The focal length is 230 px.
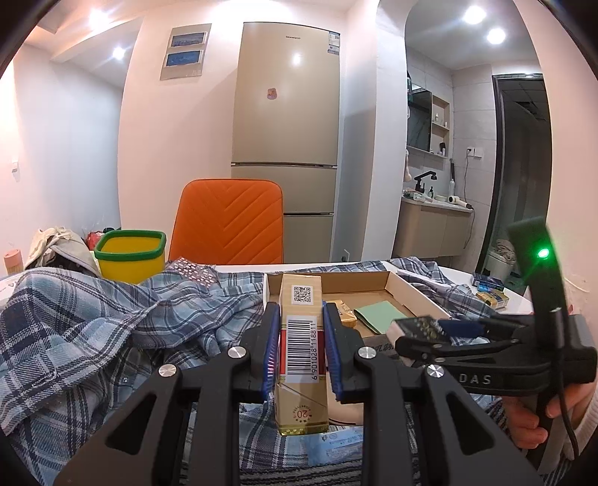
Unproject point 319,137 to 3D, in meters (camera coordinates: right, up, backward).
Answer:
(0.103, 0.546, -1.025)

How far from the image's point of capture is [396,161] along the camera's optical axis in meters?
1.23

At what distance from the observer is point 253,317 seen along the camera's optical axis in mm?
333

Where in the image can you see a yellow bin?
(131, 254)

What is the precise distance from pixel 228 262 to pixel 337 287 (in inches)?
15.69

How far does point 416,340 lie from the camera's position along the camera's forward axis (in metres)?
0.17

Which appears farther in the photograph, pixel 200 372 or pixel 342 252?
pixel 342 252

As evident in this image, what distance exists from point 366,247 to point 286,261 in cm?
52.2

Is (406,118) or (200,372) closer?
(200,372)

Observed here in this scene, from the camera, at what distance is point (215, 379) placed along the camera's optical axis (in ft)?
0.20

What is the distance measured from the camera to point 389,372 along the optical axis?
0.207 feet

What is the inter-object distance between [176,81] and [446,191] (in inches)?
98.85

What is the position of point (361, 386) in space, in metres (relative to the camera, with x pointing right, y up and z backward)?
(0.021, -0.045, -0.064)

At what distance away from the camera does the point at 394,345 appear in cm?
18.6

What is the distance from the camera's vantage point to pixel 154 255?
0.33 meters

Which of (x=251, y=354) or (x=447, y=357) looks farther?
(x=447, y=357)

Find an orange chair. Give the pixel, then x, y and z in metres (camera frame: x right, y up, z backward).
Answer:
(228, 221), at (-0.209, 0.086, -0.666)

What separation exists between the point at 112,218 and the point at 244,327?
128.93 inches

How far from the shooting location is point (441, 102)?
5.027ft
